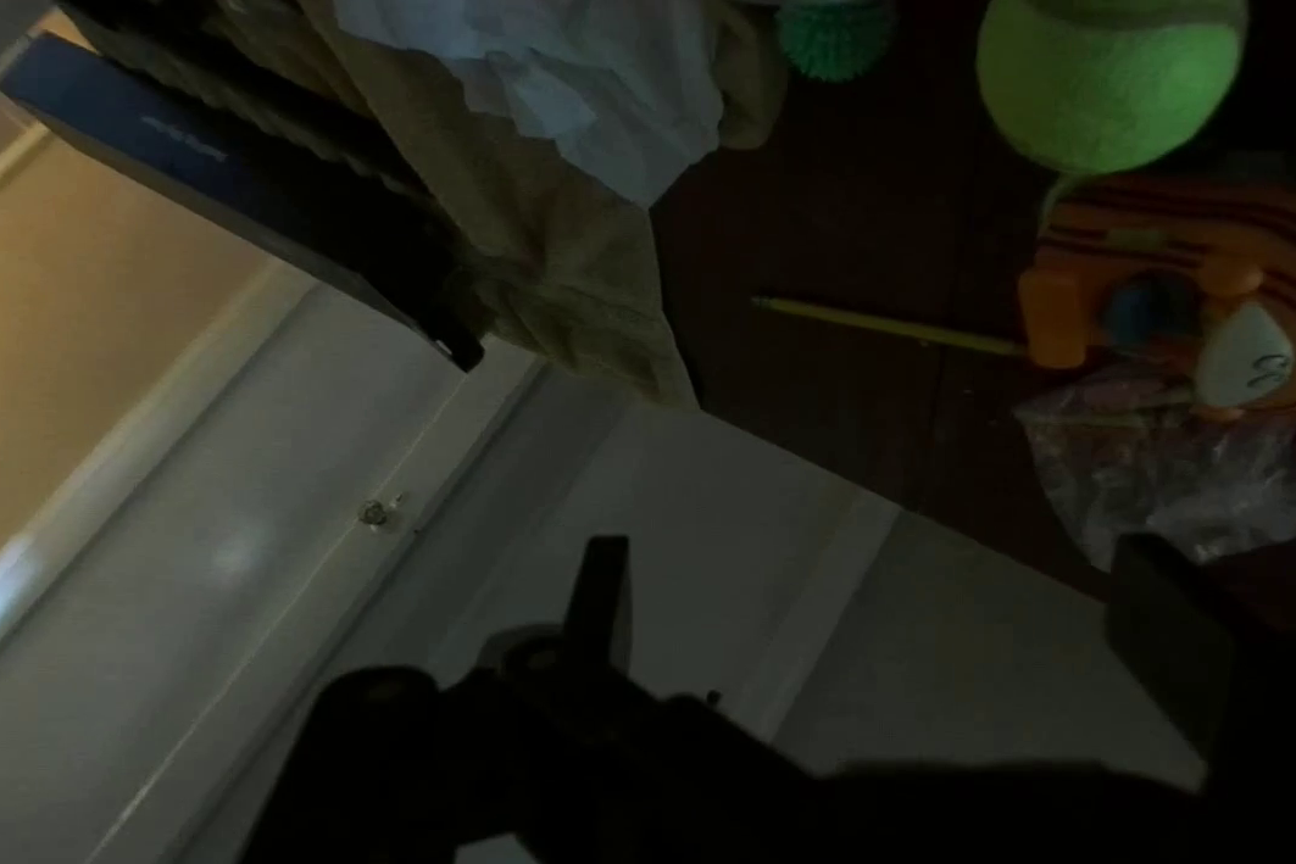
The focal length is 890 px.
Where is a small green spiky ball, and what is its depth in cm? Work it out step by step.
Position in the image: (833, 34)
Endpoints: (781, 45), (893, 39)
Apparent size = √((893 - 781)² + (45 - 39)²) = 112 px
True size ≈ 3.7 cm
Distance = focal length · true size / apparent size = 890 · 3.7 / 112 = 29.4 cm
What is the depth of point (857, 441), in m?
0.62
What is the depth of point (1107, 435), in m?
0.42
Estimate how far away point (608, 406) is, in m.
2.31
